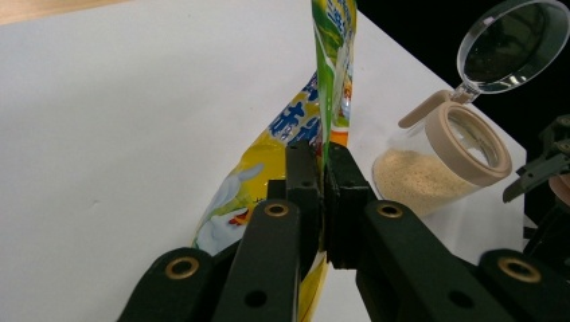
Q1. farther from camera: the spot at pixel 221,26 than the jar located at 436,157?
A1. yes

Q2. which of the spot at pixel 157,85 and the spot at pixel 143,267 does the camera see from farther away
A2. spot at pixel 157,85

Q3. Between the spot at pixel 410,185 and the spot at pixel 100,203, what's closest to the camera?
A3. spot at pixel 100,203

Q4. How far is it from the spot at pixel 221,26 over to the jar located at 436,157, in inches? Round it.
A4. 11

